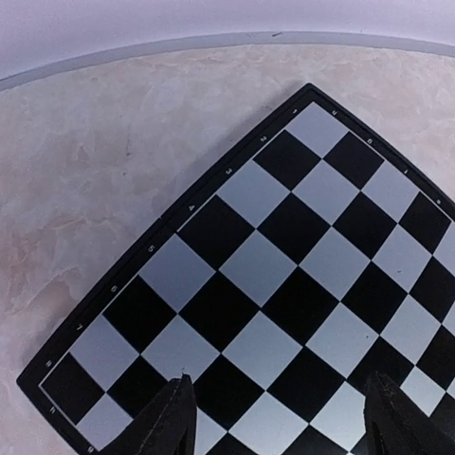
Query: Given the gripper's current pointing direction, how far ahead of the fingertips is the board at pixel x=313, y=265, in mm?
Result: Approx. 98 mm
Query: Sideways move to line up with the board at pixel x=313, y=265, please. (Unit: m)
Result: Right: 0.021 m
